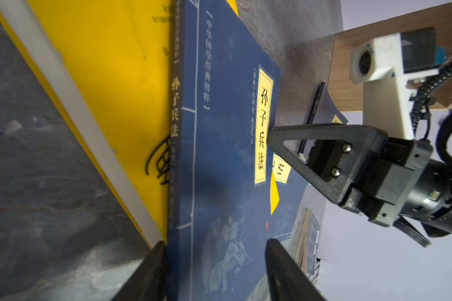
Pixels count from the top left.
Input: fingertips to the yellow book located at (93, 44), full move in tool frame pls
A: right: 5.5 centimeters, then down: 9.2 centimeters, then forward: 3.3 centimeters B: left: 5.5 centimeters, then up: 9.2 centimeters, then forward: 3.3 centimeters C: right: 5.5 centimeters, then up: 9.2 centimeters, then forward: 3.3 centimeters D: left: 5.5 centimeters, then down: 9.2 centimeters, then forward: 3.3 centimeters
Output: B
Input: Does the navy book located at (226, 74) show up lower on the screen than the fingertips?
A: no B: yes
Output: A
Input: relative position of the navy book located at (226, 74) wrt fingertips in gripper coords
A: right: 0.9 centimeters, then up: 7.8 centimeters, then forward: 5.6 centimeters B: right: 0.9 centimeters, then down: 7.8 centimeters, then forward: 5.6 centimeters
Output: A
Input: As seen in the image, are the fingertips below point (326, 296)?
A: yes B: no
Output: B
